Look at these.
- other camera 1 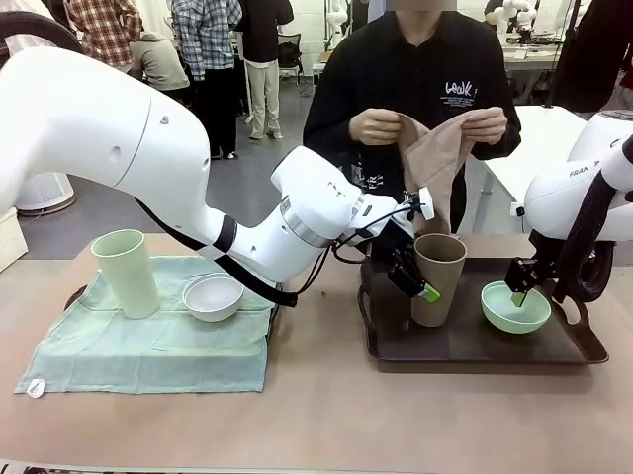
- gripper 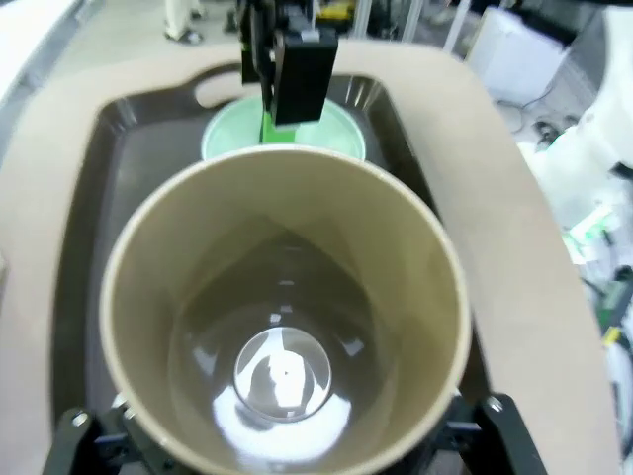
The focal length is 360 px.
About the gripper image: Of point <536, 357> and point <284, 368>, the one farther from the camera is point <536, 357>.
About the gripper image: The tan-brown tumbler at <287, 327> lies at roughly 16.5 cm from the camera.
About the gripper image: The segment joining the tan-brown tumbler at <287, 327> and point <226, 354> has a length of 3.1 cm.
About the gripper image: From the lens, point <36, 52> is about 45.3 cm away.
